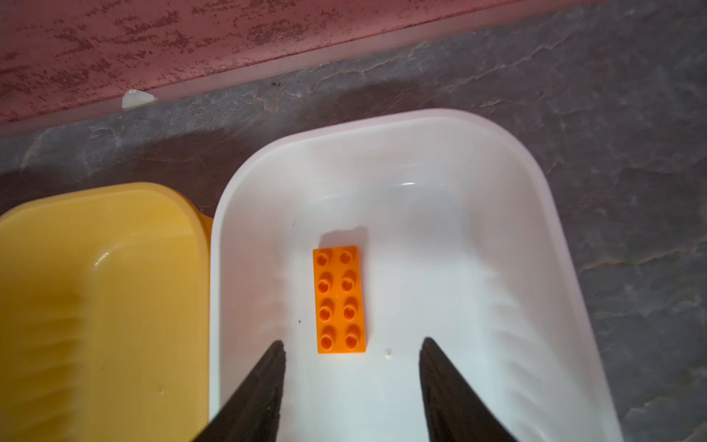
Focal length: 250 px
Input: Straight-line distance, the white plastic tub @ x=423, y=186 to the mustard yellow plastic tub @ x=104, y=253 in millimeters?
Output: 256
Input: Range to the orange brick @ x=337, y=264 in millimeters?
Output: 167
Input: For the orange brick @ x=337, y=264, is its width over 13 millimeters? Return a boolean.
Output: True
